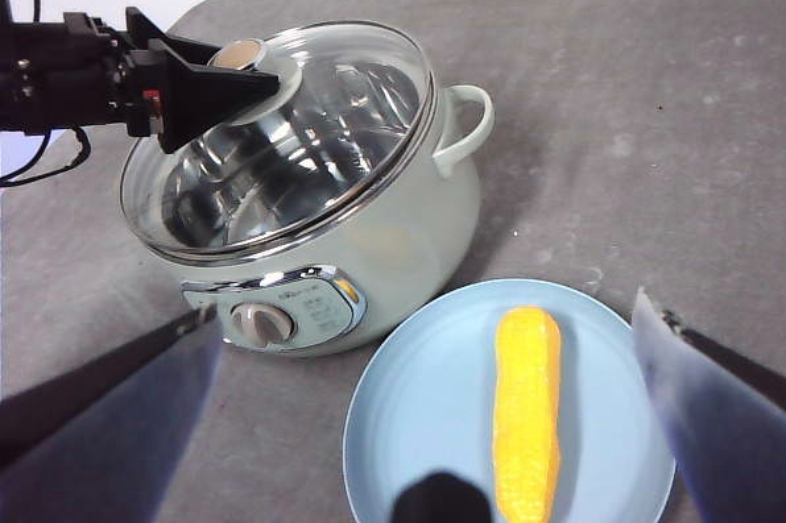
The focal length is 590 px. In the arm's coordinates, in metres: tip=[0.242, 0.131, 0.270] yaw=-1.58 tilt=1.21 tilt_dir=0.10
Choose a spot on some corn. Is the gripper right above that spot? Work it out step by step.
Corn: at (524, 411)
Going straight down, the gripper lands: below the image
Error right in the image ≈ -0.004 m
Error up in the image ≈ 0.091 m
Image right, in the arm's axes = (cos(yaw), sin(yaw)) = (cos(-1.58), sin(-1.58)) = (-0.009, -1.000)
Image up, in the arm's axes = (-sin(yaw), cos(yaw)) = (1.000, -0.009)
Move = error right × image right + error up × image up = -0.004 × (-0.009, -1.000) + 0.091 × (1.000, -0.009) = (0.091, 0.003) m
Target = tip + move = (0.242, 0.131) + (0.091, 0.003) = (0.333, 0.134) m
Length of the move = √(0.091² + 0.003²) = 0.091 m
Lined up (within 0.02 m)? 0.091 ≥ 0.02, so no
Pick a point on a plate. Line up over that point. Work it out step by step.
Plate: at (409, 416)
Going straight down, the gripper lands: below the image
Error right in the image ≈ -0.084 m
Error up in the image ≈ 0.115 m
Image right, in the arm's axes = (cos(yaw), sin(yaw)) = (cos(-1.58), sin(-1.58)) = (-0.009, -1.000)
Image up, in the arm's axes = (-sin(yaw), cos(yaw)) = (1.000, -0.009)
Move = error right × image right + error up × image up = -0.084 × (-0.009, -1.000) + 0.115 × (1.000, -0.009) = (0.116, 0.083) m
Target = tip + move = (0.242, 0.131) + (0.116, 0.083) = (0.358, 0.214) m
Length of the move = √(0.116² + 0.083²) = 0.143 m
Lined up already (within 0.02 m)? 0.143 ≥ 0.02, so no
